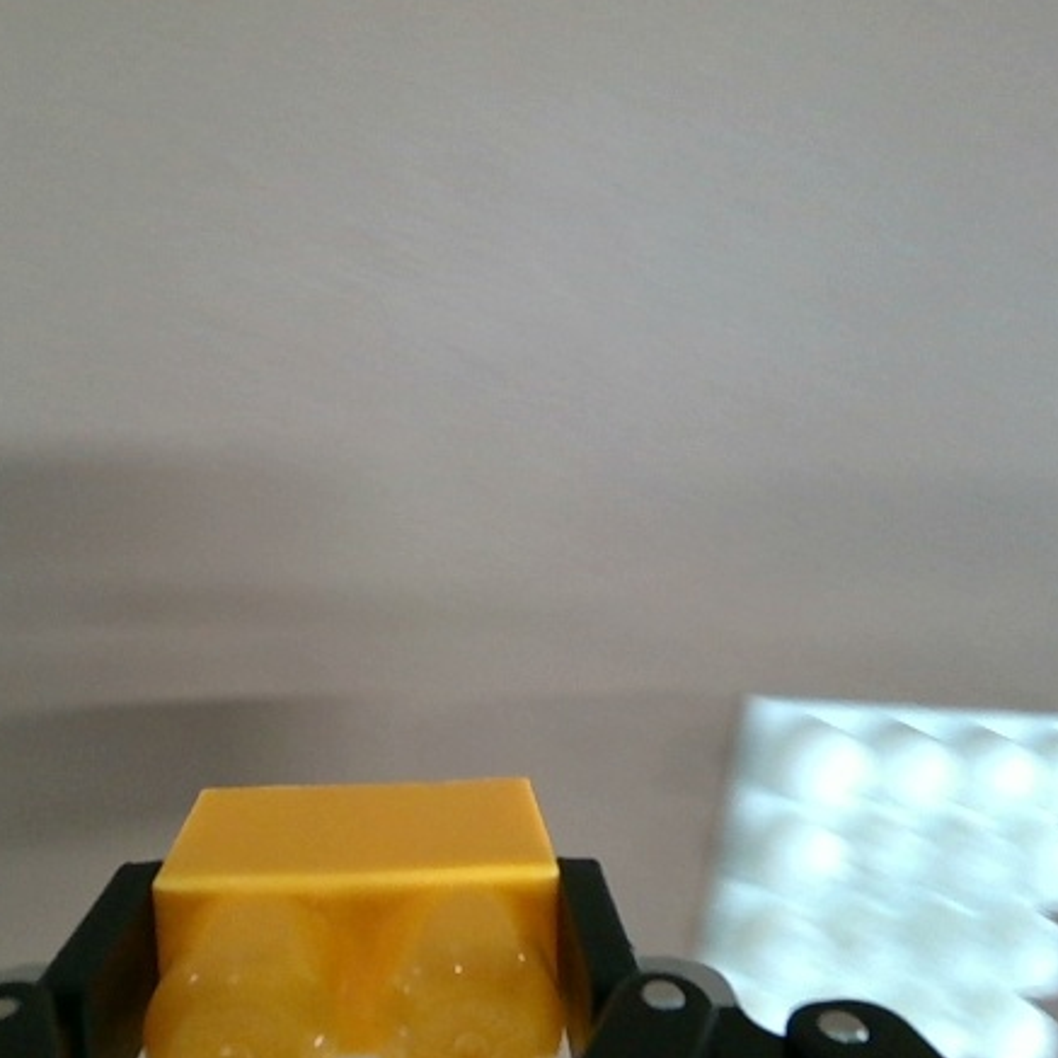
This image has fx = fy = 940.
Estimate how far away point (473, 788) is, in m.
0.17
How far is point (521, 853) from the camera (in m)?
0.15
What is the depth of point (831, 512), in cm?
29.6
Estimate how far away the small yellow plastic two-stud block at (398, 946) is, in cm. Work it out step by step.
Actual size ≈ 6.0 cm
Edges: (159, 952), (553, 943)
Size in pixels = √((553 - 159)² + (952 - 943)²) = 394 px
Depth = focal length × actual size / size in pixels = 940 × 6.0 / 394 = 14.3 cm
